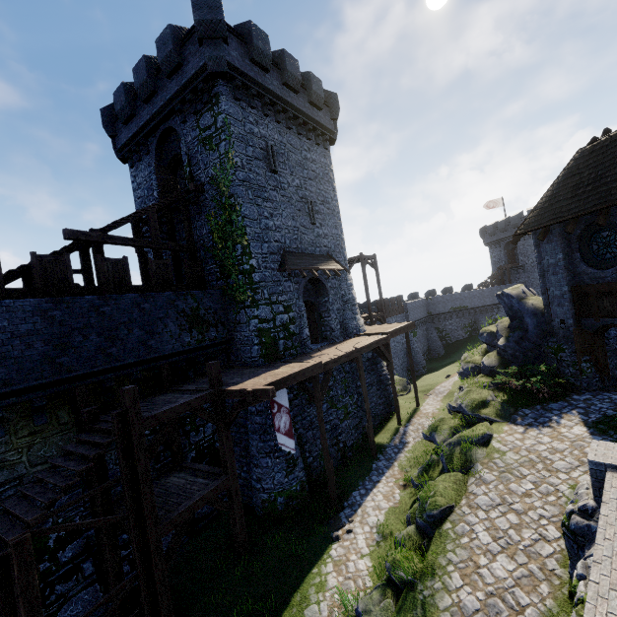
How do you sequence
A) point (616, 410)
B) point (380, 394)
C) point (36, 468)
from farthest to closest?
1. point (380, 394)
2. point (616, 410)
3. point (36, 468)

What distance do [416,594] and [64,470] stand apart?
10841mm

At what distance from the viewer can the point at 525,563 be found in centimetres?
760

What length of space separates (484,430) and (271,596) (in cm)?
929

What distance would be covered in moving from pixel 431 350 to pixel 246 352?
36.5 metres

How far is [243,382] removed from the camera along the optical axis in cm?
1159

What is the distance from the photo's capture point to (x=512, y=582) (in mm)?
7309

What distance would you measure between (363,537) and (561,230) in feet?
50.0

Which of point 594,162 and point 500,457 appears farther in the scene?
point 594,162

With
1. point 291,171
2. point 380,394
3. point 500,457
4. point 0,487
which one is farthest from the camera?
point 380,394

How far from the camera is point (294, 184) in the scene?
60.9 ft

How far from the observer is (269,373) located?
41.7ft

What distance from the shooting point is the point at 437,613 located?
717 cm

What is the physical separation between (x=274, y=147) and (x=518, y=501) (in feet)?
60.1

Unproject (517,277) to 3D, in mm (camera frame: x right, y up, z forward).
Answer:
(33052, 4905, 50113)

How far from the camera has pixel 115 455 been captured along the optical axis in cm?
1138

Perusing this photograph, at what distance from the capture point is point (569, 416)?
1213 cm

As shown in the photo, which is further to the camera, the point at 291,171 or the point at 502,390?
the point at 291,171

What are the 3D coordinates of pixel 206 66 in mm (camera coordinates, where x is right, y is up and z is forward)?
(-4780, 11291, 14649)

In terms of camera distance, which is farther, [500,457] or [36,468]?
[500,457]

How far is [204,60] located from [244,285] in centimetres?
1060

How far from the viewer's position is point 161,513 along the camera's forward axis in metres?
9.66

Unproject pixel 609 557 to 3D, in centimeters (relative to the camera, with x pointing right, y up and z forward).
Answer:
(411, -341, 436)
